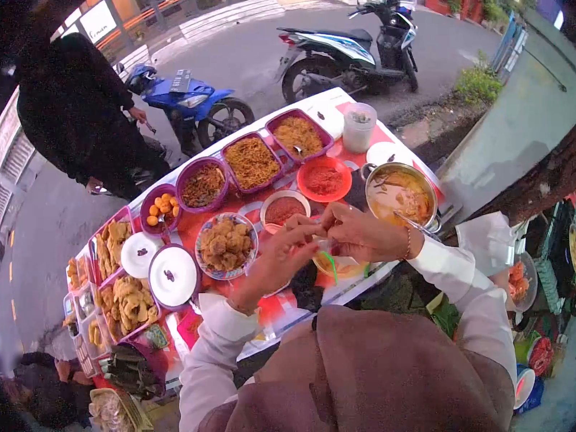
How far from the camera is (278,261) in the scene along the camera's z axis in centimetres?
31.6

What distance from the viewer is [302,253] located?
311mm

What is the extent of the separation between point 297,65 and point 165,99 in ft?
3.38

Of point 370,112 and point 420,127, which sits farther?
point 420,127

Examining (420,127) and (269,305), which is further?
(420,127)

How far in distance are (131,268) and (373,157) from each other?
112.9 centimetres

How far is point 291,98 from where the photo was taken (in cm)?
165.8

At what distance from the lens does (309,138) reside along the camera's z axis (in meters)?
0.86

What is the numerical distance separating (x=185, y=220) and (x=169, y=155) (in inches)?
36.12

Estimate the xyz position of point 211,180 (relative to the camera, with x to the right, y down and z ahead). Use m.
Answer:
(-0.288, -0.136, 0.793)

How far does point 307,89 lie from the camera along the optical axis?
1.55 m

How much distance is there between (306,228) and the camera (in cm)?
32.6

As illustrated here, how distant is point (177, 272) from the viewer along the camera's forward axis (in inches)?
26.51

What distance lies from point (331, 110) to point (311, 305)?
0.80 metres

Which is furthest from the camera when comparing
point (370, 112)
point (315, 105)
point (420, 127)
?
point (420, 127)

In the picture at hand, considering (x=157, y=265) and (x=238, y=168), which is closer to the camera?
(x=157, y=265)

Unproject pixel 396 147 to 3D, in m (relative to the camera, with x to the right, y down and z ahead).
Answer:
(0.494, -0.321, 0.894)

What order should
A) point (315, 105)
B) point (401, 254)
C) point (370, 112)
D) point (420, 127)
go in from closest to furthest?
point (401, 254) → point (370, 112) → point (315, 105) → point (420, 127)

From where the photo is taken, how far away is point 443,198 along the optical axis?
2.314 ft

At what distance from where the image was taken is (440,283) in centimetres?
28.3

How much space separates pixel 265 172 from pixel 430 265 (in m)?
0.66

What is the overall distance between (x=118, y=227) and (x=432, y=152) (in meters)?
2.85

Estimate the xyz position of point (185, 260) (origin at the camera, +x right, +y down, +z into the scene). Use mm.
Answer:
(-349, 150, 686)
